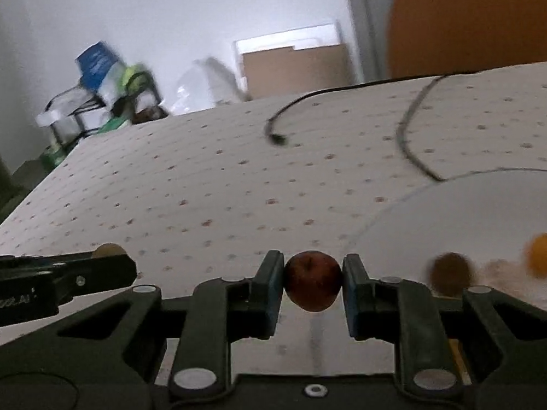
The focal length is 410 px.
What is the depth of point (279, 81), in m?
1.676
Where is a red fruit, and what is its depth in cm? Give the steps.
Position in the image: (311, 275)
Opposite edges: (313, 251), (313, 312)
Apparent size = 312 - 251 = 61 px
True size: about 2.0 cm
Depth = focal length * true size / apparent size = 410 * 2.0 / 61 = 13.4 cm
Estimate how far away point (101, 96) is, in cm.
174.8
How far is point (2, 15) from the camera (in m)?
1.700
